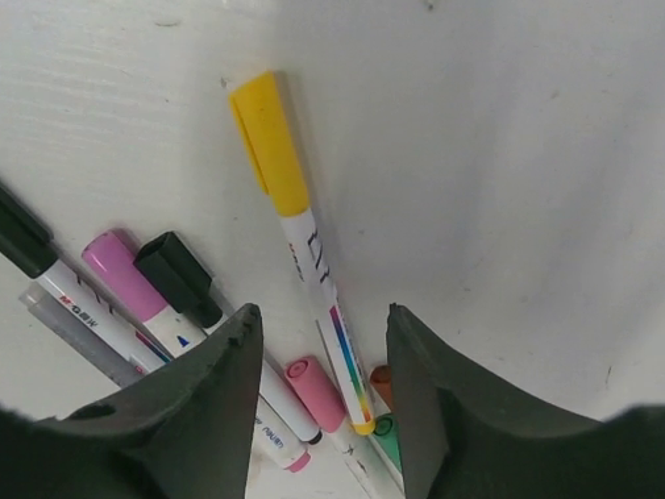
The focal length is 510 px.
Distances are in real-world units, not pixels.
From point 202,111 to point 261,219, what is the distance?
38mm

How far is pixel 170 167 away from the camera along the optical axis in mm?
157

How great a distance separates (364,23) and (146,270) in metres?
0.099

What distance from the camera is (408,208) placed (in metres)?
0.164

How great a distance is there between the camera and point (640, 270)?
0.579 feet

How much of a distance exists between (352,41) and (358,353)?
11.0 cm

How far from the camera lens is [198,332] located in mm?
178

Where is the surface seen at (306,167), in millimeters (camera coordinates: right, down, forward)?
(-8, -25, 157)

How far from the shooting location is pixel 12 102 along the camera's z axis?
14.7 cm

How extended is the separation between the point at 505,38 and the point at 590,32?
2.3 cm

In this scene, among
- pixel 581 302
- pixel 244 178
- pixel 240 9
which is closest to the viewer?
pixel 240 9

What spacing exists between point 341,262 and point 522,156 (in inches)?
2.61

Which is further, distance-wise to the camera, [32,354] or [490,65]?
[32,354]

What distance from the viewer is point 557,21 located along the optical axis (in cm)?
13.8

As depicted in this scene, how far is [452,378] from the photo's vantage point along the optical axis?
9.1 cm

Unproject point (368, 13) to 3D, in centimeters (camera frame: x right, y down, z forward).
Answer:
(0.9, -6.3, 13.7)

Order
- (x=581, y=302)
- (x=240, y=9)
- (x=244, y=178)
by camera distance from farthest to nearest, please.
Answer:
(x=581, y=302), (x=244, y=178), (x=240, y=9)

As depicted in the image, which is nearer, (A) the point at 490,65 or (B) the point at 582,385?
(A) the point at 490,65

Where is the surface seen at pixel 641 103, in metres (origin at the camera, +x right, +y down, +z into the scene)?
(0.090, -0.043, 0.148)

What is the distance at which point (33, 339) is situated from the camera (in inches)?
7.46

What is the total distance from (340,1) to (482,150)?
5.9cm

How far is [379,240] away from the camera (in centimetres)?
17.0

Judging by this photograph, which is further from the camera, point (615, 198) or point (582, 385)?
point (582, 385)
